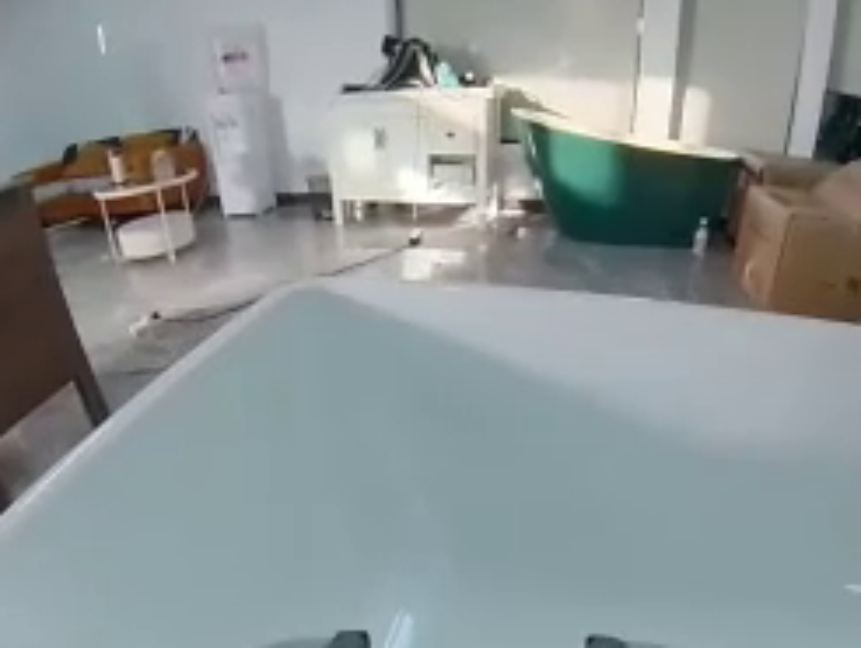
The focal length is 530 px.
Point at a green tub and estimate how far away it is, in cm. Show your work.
Location: (610, 187)
Opposite edges: (606, 238), (626, 138)
Size in pixels = sqrt((626 - 606)**2 + (238 - 138)**2) = 102 px
Real size ~ 55.1 cm
Depth = focal length * real size / size in pixels = 530 * 55.1 / 102 = 286.3 cm
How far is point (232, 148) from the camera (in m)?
3.334
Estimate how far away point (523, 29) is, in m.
2.958
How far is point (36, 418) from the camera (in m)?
1.468
